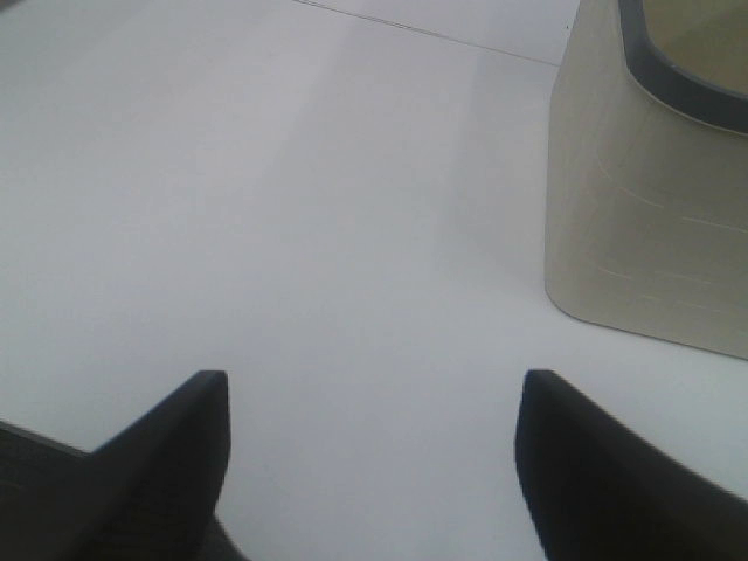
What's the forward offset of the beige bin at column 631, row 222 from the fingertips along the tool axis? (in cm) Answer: 23.0
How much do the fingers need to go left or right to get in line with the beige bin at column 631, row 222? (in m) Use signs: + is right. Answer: 0.158
